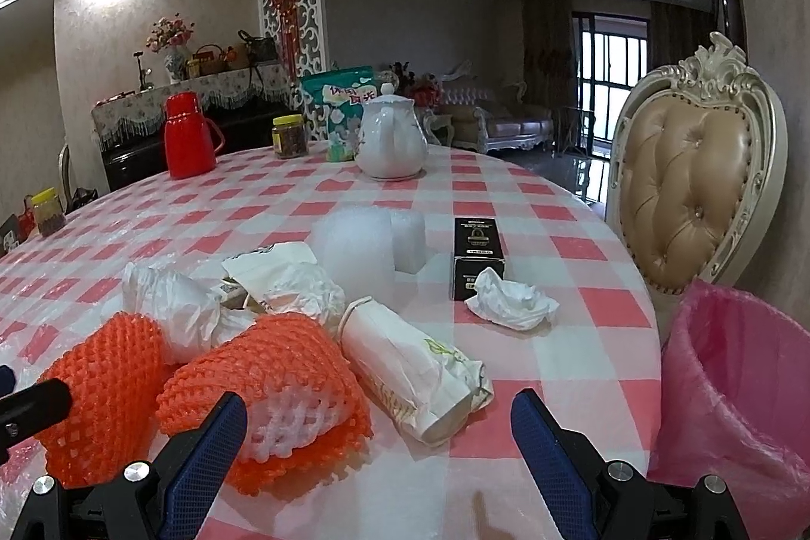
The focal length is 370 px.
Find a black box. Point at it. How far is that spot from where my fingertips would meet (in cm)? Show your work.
Where the fingertips would meet: at (384, 400), depth: about 12.9 cm
Black box: at (478, 248), depth: about 28.0 cm
Forward = object depth - fingertip depth = 28.0 - 12.9 = 15.1 cm
Right of the fingertips: about 7.5 cm
Down from the fingertips: about -7.6 cm
Straight-line distance = sqrt(forward^2 + right^2 + down^2) = sqrt(15.1^2 + 7.5^2 + (-7.6)^2) = 18.5 cm
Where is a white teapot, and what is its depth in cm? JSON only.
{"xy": [392, 151], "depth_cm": 56.0}
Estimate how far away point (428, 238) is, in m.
0.39
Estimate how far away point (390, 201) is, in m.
0.51
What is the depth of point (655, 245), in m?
0.55
